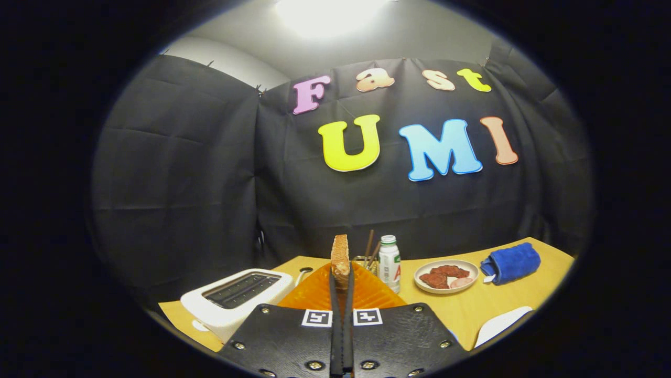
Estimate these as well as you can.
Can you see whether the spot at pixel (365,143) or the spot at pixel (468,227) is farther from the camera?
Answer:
spot at pixel (365,143)
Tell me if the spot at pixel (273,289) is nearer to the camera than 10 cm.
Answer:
nope
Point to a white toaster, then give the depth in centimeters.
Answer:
(238,296), 17.4 cm
